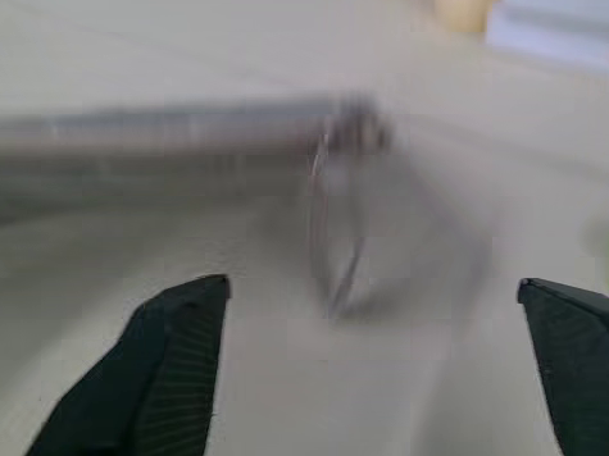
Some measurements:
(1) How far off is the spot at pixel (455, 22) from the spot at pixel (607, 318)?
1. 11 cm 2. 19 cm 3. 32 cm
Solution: 3.
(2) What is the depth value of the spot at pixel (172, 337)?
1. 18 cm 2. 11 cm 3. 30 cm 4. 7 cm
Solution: 4.
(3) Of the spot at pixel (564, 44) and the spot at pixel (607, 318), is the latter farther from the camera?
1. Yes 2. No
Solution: 2.
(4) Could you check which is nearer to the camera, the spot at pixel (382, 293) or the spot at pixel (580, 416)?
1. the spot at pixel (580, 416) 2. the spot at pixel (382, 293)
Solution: 1.
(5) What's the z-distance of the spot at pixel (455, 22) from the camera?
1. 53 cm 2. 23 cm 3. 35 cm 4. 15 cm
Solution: 3.
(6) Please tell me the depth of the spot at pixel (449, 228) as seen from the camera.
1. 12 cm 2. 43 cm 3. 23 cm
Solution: 3.
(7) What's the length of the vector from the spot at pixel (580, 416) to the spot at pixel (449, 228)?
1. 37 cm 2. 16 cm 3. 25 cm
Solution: 2.
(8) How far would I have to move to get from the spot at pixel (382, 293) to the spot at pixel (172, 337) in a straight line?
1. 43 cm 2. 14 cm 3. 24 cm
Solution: 2.
